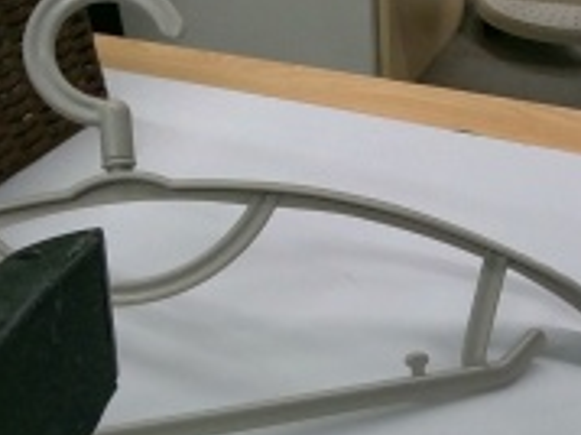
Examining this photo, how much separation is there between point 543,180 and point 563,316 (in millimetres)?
116

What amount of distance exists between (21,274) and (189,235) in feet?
1.089

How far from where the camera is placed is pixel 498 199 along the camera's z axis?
1.345 ft

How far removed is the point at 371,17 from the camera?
1580 mm

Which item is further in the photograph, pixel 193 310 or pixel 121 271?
pixel 121 271

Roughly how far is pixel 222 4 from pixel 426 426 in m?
1.590

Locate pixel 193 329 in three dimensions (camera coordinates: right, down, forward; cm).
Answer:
(-4.7, 5.5, 35.3)

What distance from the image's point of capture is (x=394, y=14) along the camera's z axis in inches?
63.20

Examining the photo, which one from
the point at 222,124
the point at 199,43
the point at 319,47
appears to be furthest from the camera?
the point at 199,43

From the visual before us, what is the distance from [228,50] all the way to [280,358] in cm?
157.2

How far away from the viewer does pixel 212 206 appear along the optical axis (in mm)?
435

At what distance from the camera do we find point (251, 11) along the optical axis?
1.711 metres

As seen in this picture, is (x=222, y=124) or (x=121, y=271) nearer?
(x=121, y=271)

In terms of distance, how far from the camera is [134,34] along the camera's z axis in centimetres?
183.1

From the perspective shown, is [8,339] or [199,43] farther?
[199,43]

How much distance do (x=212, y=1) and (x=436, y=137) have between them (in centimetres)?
139.2

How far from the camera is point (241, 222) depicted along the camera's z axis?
285mm

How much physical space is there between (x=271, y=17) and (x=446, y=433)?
1.524 meters

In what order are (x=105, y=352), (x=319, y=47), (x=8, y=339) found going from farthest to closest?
(x=319, y=47) > (x=105, y=352) > (x=8, y=339)

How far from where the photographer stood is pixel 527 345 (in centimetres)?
30.7

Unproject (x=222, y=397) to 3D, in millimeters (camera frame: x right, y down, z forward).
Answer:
(-30, 80, 316)

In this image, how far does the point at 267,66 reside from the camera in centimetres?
63.6

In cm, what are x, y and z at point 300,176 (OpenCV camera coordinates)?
(0.7, -2.6, 45.3)
